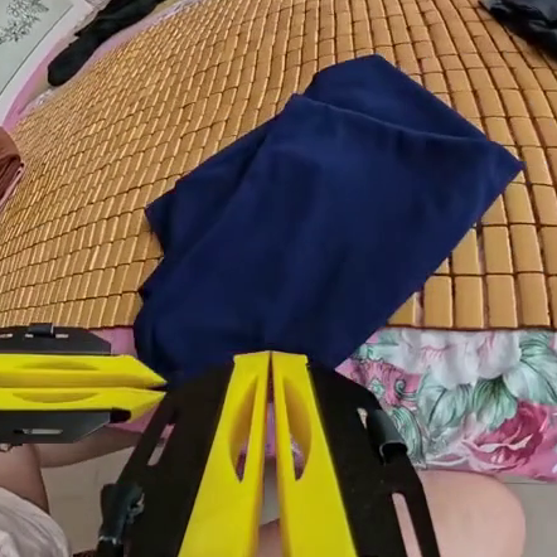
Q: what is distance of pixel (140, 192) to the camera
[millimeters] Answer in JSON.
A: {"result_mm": 431}
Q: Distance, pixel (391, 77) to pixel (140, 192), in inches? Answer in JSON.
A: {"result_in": 12.6}
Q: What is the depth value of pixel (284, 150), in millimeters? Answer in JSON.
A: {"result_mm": 321}
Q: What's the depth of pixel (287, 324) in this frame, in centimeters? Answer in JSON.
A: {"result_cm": 25.5}
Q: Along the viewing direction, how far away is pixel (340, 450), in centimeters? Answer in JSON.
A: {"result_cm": 7.4}
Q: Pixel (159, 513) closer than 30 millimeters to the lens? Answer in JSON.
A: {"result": false}
